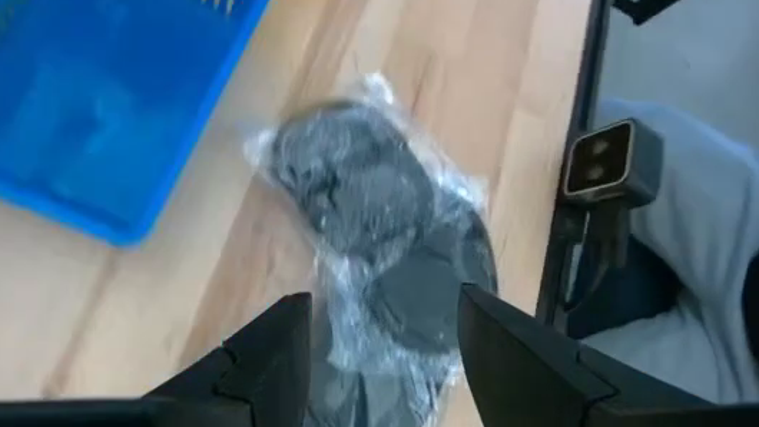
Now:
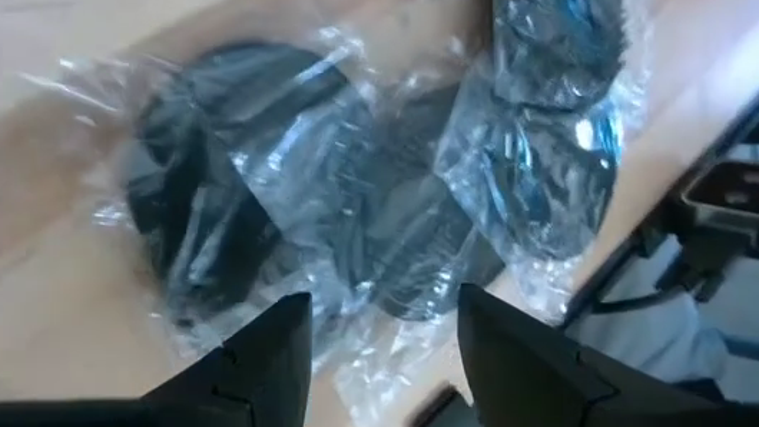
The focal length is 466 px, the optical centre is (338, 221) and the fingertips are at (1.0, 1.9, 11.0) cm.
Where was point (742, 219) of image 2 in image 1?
[610, 188]
